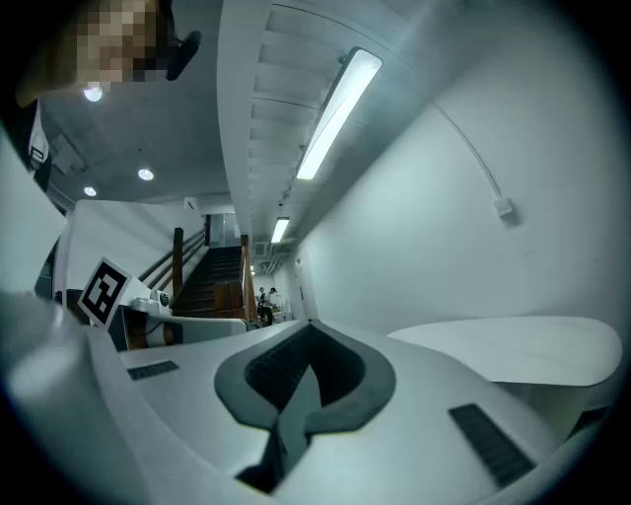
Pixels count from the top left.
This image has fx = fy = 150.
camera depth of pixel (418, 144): 660mm
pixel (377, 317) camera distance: 1284mm
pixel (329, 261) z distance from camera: 1915mm
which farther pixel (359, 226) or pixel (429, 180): pixel (359, 226)
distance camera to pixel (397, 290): 1046mm
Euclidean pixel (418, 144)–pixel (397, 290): 1009mm
